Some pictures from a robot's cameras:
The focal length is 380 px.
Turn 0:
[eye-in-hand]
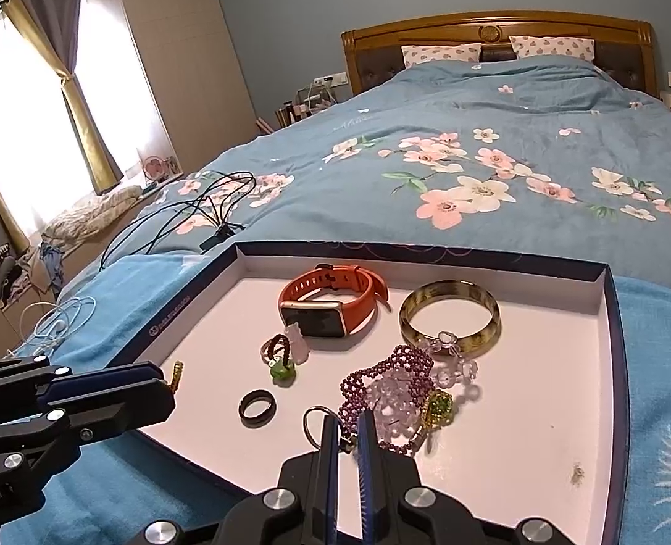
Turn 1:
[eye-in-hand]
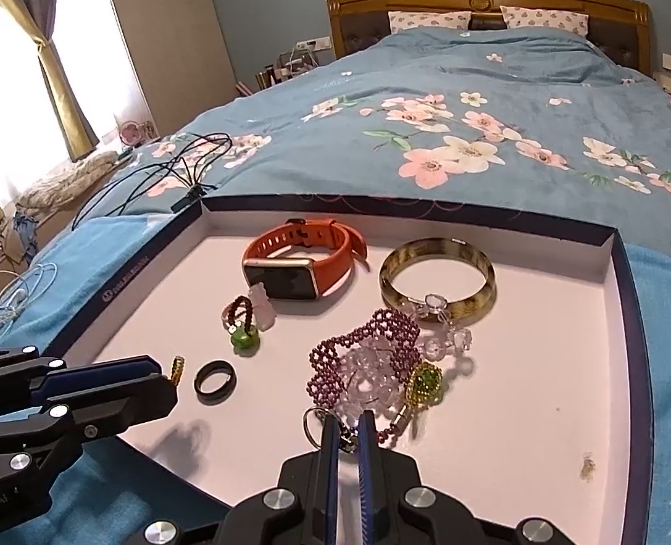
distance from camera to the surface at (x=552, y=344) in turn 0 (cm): 18.9
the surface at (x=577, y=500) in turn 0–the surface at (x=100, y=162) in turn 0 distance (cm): 272.7
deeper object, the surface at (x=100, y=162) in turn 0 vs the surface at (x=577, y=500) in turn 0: surface at (x=100, y=162) in turn 0
